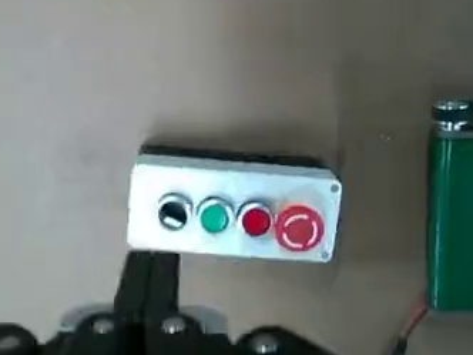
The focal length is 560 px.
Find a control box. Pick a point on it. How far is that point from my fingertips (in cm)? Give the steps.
Where the fingertips would meet: at (155, 281), depth ≈ 15.6 cm
Control box: at (197, 201), depth ≈ 44.6 cm
Forward = object depth - fingertip depth = 44.6 - 15.6 = 29.0 cm
Right of the fingertips ≈ 1.8 cm
Down from the fingertips ≈ 3.0 cm
Straight-line distance = √(forward² + right² + down²) = √(29.0² + 1.8² + 3.0²) = 29.2 cm
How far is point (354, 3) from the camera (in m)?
0.49
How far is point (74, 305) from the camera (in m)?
0.54
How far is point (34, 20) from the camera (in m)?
0.49
